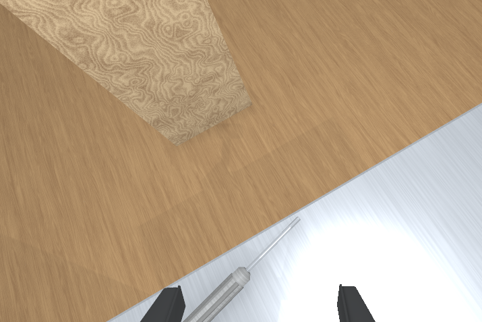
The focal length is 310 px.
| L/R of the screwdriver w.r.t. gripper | Left. |
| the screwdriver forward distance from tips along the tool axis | 0.067 meters. |
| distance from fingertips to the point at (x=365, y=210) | 0.140 meters. |
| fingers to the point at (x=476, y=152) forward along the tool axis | 0.135 meters. |
